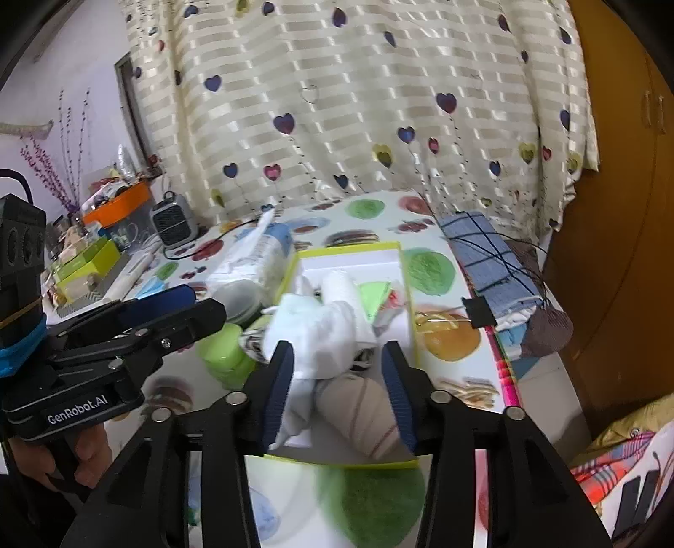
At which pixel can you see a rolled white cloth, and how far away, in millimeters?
[343, 286], 259 millimeters

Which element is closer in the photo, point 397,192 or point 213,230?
point 397,192

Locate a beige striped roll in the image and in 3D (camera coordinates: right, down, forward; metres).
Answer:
(365,409), at (0.021, 0.088, 0.165)

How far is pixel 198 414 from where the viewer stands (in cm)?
6.5

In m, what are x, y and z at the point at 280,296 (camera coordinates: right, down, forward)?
(-0.067, 0.017, 0.312)

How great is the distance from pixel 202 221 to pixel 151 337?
732 mm

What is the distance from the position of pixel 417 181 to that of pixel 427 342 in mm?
542

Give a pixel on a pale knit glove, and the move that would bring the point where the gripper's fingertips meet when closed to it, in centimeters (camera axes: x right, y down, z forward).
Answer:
(320,333), offset (-1.1, -0.1, 5.1)

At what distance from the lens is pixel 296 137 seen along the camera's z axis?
0.64 metres

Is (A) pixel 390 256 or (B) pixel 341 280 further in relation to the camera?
(A) pixel 390 256

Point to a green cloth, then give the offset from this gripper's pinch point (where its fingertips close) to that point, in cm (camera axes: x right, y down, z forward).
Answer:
(375, 295), offset (3.9, -2.4, 12.8)

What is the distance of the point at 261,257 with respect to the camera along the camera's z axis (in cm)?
32.2

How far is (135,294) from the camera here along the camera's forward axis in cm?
46.7

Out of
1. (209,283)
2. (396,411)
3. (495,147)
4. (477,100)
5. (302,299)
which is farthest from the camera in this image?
(495,147)

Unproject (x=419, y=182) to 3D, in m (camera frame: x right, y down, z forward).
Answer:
(0.231, -0.275, 0.651)

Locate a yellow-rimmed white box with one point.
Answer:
(405,269)

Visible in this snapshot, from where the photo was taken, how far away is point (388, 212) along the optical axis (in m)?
0.49

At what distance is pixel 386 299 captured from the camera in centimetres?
25.3

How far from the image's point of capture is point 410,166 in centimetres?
63.4

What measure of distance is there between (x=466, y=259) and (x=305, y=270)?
0.44 meters

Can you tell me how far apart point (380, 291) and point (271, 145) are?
0.59m

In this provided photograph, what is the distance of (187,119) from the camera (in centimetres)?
54.5

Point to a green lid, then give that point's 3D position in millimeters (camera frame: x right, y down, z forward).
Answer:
(223, 354), at (-101, 65, 215)
